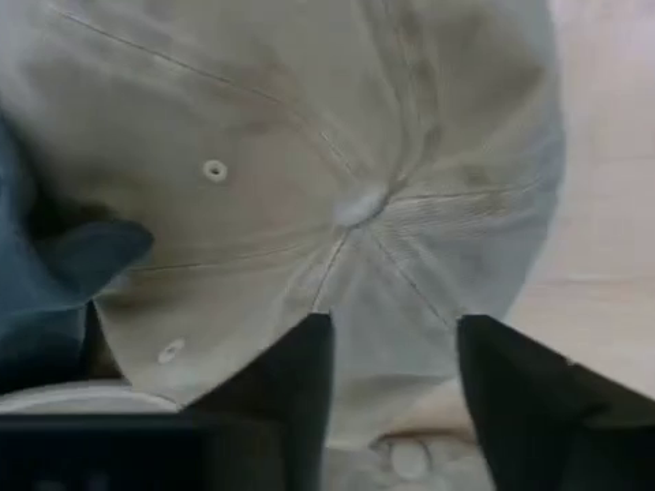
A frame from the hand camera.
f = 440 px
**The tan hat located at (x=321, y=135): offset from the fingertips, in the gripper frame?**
0.021 metres to the left, then 0.040 metres up, then 0.052 metres forward

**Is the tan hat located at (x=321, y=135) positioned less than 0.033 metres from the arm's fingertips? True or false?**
False

